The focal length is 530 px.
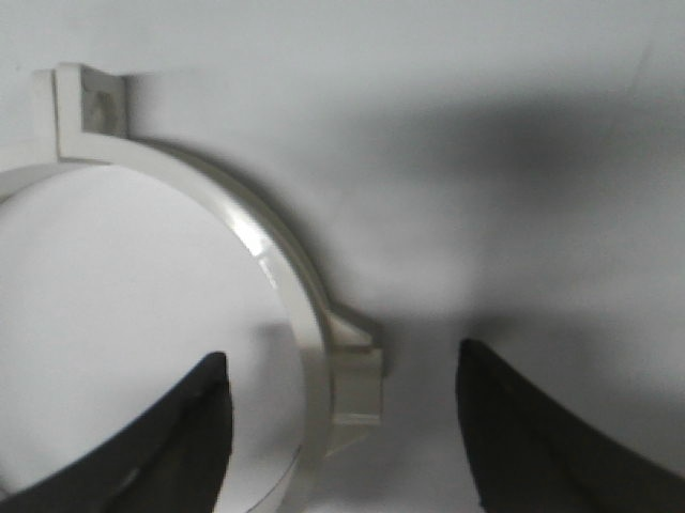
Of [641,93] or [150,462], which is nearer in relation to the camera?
[150,462]

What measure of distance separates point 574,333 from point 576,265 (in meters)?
0.02

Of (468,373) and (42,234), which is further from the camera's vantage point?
(42,234)

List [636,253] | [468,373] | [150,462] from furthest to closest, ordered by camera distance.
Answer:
[636,253] → [468,373] → [150,462]

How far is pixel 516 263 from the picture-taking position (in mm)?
130

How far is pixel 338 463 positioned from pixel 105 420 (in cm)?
6.4

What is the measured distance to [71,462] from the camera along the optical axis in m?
0.14

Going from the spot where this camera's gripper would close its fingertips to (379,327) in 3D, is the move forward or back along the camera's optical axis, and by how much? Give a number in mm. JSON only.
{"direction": "forward", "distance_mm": 19}

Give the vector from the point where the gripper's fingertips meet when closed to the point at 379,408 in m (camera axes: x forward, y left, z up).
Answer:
(0.009, -0.007, -0.007)

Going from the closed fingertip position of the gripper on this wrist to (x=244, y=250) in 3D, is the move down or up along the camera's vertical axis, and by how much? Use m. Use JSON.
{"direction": "up", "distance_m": 0.030}

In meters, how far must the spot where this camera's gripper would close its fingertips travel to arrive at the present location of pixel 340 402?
0.01

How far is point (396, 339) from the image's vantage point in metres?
0.14

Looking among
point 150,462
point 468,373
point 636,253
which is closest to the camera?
point 150,462

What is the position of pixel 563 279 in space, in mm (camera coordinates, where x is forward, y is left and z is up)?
(129, -55, -9)

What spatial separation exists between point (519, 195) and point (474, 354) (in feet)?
0.14

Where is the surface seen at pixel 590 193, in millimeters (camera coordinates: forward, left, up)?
(127, -60, 12)

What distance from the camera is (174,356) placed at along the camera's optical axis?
0.14m

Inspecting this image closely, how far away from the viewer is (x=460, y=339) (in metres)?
0.13

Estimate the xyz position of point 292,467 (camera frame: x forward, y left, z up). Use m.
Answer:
(0.128, 0.011, -0.054)

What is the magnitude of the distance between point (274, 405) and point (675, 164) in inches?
4.53

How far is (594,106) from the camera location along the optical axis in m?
0.12

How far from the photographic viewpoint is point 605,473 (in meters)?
0.07

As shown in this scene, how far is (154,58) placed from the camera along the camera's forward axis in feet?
0.43

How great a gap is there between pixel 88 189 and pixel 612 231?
13.1 cm

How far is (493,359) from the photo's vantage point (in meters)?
0.10

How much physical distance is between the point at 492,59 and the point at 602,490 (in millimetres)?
97

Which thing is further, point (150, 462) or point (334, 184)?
point (334, 184)
